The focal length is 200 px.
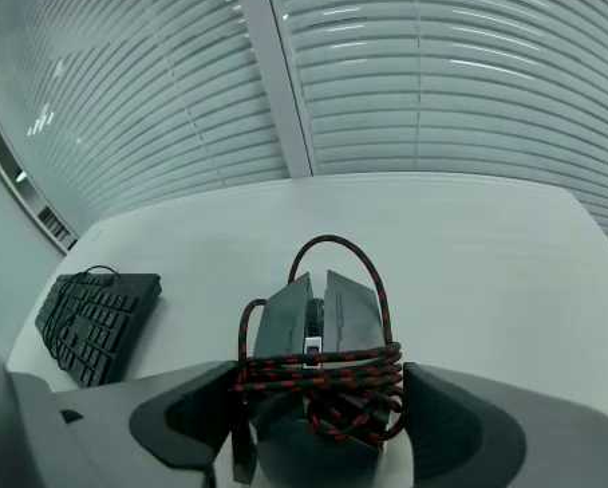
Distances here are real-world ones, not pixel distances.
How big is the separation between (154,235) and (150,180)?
0.549 ft

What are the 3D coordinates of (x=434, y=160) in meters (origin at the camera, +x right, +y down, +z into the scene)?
(0.214, -0.143, 0.289)

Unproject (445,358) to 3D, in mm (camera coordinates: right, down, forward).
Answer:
(108, 87, 120)

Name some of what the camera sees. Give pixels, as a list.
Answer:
- dark mouse [320,463]
- keyboard [99,323]
- white table [488,268]

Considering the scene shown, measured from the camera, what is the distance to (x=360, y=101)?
0.249m

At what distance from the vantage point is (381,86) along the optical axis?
231mm

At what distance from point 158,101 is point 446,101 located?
48.3 centimetres

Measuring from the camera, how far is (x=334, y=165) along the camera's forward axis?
33.1cm

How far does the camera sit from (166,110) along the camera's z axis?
304mm

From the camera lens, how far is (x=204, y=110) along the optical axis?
29.7 cm

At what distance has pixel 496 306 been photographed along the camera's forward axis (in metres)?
0.134

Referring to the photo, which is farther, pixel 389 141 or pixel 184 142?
pixel 184 142

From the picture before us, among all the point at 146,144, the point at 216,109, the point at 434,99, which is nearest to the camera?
the point at 434,99

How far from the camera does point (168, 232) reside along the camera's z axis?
32.3 cm

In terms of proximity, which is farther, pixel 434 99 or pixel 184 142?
pixel 184 142

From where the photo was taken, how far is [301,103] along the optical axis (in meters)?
0.276

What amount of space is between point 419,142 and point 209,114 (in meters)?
0.346

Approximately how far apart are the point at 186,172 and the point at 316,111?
0.942 ft
